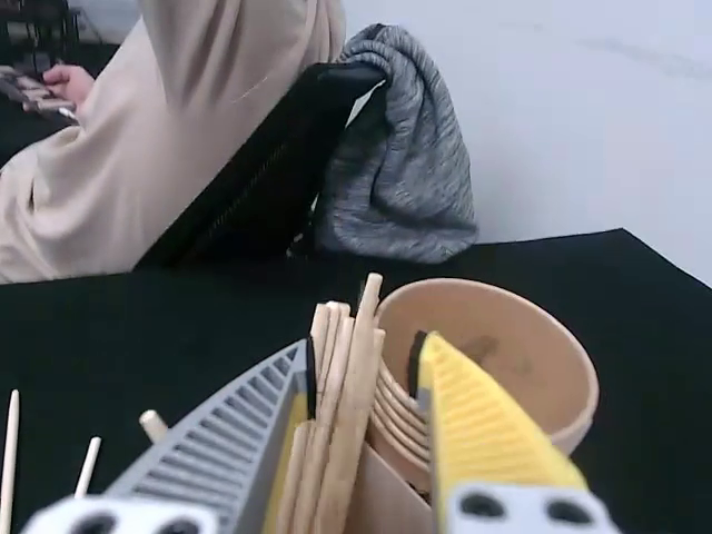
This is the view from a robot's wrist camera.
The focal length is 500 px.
the point at (158, 290) camera distance: 16 inches
the cups at (501, 356) or the point at (683, 317) nearer camera: The cups at (501, 356)
sensor-to-chopsticks at (339, 389) distance: 7 inches
measured depth of the point at (603, 286): 22 inches
the point at (345, 297) camera distance: 18 inches
